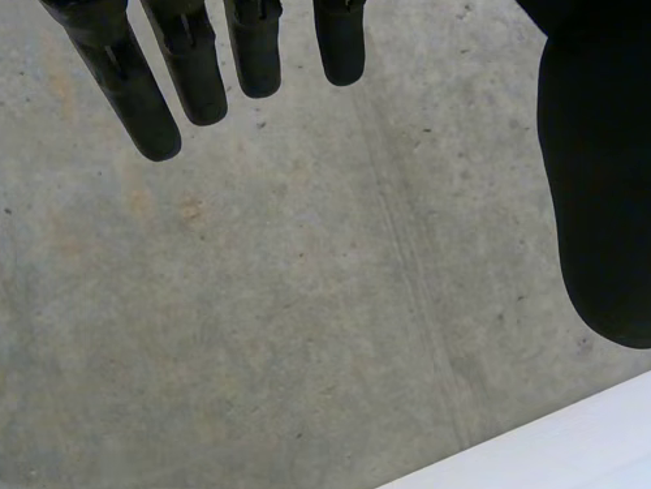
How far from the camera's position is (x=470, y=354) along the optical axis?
0.68 meters

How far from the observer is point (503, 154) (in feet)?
2.31

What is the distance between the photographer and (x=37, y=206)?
613 mm

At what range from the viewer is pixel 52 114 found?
62.0cm

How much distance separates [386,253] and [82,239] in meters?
0.37

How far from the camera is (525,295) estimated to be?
69.9 cm

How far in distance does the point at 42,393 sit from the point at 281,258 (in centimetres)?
31.9

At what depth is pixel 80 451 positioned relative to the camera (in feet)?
1.99

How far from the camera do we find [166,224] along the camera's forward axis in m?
0.63

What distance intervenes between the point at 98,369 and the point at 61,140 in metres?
0.28

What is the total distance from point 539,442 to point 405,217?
13.17 inches

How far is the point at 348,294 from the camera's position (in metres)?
0.66

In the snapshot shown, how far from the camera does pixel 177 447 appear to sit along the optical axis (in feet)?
2.04

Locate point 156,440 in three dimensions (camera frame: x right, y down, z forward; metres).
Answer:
(-0.203, 0.236, 0.620)

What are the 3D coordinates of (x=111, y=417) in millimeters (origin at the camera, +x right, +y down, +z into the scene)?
(-255, 207, 614)

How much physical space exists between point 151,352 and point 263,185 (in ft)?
0.80

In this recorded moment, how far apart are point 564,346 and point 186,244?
53.3cm

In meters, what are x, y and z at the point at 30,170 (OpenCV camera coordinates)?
(-0.344, -0.087, 0.614)
